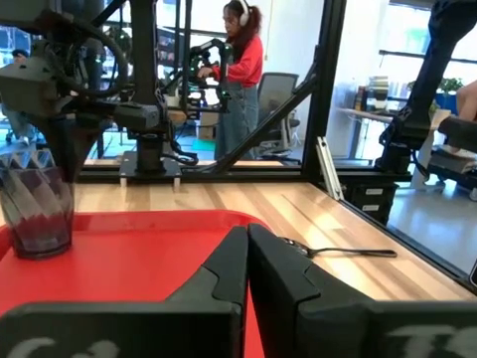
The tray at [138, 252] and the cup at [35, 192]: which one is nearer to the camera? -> the cup
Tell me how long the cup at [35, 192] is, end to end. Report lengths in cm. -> 12.7 centimeters
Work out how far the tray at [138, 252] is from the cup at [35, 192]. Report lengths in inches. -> 5.6 inches
